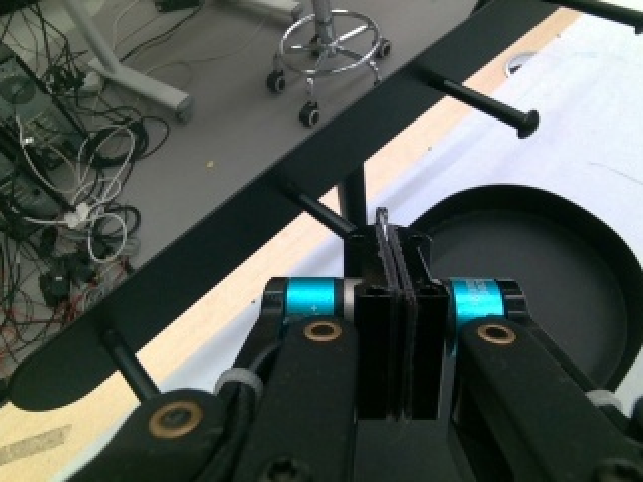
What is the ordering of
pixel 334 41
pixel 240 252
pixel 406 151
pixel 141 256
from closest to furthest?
pixel 240 252 < pixel 406 151 < pixel 141 256 < pixel 334 41

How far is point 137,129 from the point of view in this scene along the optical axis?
4.881 ft

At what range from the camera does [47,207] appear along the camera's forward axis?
1.271 m

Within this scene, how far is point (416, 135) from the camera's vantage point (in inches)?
15.55

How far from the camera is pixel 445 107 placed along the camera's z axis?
408 mm

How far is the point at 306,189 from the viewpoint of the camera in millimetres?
141

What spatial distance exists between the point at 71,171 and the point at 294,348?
155.8cm

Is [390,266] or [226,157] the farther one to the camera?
[226,157]

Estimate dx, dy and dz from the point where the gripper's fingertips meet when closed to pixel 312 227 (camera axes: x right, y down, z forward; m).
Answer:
(-0.022, -0.018, 0.252)

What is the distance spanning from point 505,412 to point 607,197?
1.109ft

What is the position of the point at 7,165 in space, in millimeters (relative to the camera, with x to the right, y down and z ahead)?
(-805, -194, 1149)

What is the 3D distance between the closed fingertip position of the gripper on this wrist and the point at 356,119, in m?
0.054

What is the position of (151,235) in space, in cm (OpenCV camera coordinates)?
(-47.7, -1.4, 124.9)

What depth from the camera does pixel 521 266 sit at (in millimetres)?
306

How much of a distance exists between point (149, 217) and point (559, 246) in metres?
1.189

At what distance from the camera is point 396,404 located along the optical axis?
87mm

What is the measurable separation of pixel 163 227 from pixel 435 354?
126.6 centimetres

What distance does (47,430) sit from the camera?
31.2cm

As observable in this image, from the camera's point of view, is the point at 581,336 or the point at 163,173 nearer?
the point at 581,336

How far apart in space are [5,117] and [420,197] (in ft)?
4.446

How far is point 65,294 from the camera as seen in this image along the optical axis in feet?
3.839

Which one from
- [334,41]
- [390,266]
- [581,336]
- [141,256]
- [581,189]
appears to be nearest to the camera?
[390,266]

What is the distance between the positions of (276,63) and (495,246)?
1.287 m

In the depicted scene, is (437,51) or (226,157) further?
(226,157)

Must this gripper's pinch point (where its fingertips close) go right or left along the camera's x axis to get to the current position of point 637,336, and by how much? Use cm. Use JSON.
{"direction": "right", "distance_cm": 17.3}

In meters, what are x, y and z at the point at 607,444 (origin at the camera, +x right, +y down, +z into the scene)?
(0.032, 0.023, 0.047)

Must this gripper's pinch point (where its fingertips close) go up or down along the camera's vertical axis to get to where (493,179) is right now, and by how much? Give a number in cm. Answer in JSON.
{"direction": "up", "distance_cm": 5.8}
